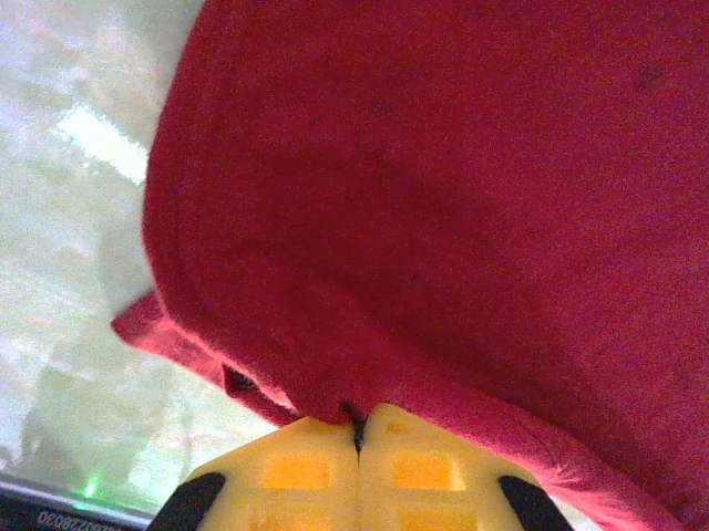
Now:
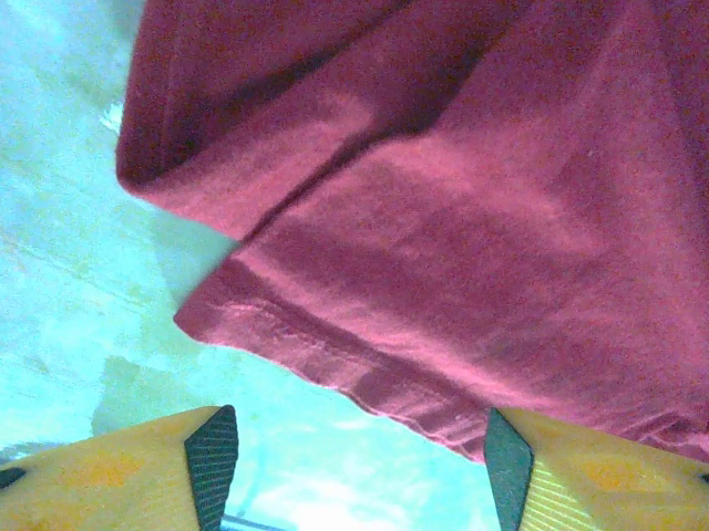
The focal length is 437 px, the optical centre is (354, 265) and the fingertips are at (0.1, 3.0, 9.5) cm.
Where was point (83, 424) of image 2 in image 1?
[15, 436]
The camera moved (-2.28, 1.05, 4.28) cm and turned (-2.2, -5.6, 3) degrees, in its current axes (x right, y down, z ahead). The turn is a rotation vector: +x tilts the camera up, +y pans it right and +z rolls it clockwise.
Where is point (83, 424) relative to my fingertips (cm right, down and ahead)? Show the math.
Match in image 1: (15, 436)
Lens distortion: too large to triangulate
Depth ≈ 17.3 cm
Right of the camera ≈ -10.9 cm
Down from the camera ≈ 6.4 cm
Offset = (right, down, depth) - fingertips = (-10.9, 6.4, 17.3) - (0.1, 3.0, 9.5) = (-11.0, 3.4, 7.8) cm
If I closed now, would that point be between the fingertips? no
